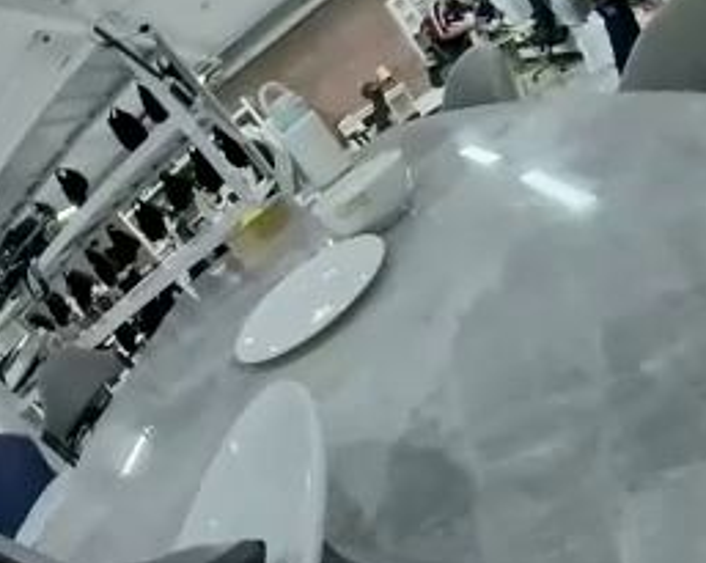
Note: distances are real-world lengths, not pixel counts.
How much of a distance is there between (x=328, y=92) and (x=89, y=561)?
523.4 centimetres

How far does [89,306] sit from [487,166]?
2590mm

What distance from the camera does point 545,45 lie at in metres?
4.080

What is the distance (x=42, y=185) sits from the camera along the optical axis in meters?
1.992

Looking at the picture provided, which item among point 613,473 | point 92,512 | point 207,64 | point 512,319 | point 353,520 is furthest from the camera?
point 207,64

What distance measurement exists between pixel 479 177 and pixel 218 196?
1924 mm

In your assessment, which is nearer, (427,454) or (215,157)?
(427,454)

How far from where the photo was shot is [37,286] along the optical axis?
1.516m

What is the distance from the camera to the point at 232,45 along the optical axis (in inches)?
182.84

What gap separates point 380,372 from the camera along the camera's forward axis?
21.6cm

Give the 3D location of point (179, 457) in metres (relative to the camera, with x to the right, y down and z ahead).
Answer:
(-0.125, 0.128, 0.267)

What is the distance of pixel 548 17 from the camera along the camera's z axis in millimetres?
3970

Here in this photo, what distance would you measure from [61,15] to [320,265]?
3.157m

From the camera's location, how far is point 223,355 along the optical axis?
38.5 centimetres

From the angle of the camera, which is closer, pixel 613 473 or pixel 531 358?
pixel 613 473

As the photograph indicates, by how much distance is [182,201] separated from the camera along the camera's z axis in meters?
2.098

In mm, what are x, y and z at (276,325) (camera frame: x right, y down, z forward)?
(-68, 38, 362)

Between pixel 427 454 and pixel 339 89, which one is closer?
pixel 427 454

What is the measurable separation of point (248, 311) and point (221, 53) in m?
5.263

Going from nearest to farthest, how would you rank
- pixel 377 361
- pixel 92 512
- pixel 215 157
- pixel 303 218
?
1. pixel 377 361
2. pixel 92 512
3. pixel 303 218
4. pixel 215 157

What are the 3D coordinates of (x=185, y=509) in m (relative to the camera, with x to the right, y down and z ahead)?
(-0.097, 0.135, 0.208)

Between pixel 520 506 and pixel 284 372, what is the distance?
19.6cm

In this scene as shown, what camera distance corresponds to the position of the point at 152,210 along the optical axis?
211.7 cm
